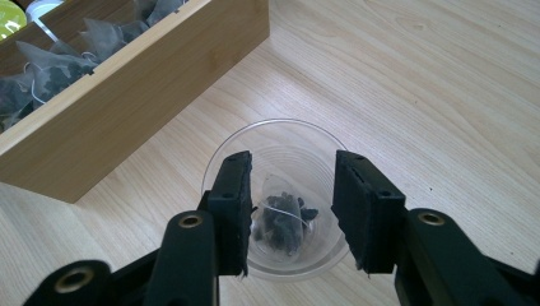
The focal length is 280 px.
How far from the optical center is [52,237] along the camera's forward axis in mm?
206

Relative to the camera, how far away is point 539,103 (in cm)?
23.6

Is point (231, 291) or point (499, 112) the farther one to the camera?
point (499, 112)

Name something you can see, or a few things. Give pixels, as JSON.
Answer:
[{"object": "cup", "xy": [280, 191]}, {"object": "tea bag", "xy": [280, 223]}]

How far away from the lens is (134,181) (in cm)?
22.1

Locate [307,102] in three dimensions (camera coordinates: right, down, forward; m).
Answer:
(0.033, -0.044, 0.244)

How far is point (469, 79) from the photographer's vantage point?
0.248 m

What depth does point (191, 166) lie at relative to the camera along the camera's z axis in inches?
8.84

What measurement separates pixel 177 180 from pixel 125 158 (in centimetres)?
5.0

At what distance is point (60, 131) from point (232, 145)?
0.116 metres

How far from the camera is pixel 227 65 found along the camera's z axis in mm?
254

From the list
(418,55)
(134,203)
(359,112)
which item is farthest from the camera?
(418,55)

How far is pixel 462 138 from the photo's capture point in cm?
22.6

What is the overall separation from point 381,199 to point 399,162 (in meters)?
0.166

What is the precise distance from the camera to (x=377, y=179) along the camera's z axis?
0.265ft

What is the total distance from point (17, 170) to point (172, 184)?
9.3 cm

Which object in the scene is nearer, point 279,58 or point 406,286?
point 406,286

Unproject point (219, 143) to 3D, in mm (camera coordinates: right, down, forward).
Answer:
(-42, -8, 231)
